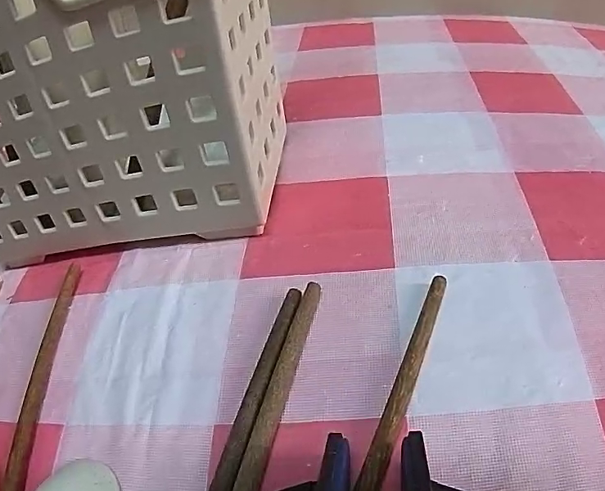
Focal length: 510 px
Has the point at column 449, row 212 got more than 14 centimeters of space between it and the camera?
yep
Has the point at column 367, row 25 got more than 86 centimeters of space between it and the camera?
nope
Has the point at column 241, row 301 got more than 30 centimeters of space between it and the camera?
nope
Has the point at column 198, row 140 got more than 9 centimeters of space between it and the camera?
yep
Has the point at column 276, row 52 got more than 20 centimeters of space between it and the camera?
yep
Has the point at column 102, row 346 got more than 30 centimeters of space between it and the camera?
nope
